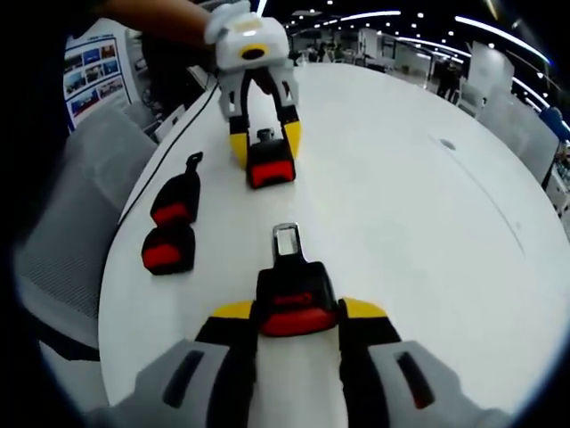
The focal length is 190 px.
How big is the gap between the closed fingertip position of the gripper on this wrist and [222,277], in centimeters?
6.6

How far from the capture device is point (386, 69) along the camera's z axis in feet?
11.714

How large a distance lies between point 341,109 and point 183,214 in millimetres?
377

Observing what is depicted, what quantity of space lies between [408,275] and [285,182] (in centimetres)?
15.8

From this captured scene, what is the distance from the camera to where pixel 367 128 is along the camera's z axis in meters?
0.291

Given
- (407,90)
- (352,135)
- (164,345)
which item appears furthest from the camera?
(407,90)

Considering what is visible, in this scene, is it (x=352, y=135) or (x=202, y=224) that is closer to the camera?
(x=202, y=224)

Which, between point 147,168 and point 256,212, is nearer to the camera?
point 256,212

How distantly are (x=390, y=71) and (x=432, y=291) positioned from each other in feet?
19.796

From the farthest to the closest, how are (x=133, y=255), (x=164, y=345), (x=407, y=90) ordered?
(x=407, y=90)
(x=133, y=255)
(x=164, y=345)

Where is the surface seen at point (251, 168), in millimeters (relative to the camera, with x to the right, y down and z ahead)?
(-42, -51, 187)

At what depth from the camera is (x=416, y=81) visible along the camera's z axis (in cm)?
332.5

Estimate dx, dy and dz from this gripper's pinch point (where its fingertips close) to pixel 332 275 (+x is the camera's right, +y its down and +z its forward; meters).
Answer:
(0.028, -0.017, 0.014)

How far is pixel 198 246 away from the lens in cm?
16.5

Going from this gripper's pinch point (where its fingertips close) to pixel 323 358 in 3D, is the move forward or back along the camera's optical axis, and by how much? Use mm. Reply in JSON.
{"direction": "back", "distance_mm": 25}

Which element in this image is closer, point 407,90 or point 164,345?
point 164,345

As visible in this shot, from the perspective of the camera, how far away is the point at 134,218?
0.653ft

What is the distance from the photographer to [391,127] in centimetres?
29.8

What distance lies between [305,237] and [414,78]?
6.125 metres

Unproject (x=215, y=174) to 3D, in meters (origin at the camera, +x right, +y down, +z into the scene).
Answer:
(-0.102, -0.058, 0.233)

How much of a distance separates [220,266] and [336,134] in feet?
0.840

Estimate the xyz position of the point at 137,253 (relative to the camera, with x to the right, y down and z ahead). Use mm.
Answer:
(-182, 42, 163)

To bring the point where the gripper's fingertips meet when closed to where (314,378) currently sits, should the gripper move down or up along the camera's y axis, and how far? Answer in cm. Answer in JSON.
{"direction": "down", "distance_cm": 4.7}

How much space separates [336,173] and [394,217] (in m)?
0.086

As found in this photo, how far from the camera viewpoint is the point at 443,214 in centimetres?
16.4

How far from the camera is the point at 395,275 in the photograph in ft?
0.435

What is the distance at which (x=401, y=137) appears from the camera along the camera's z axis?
0.272 metres
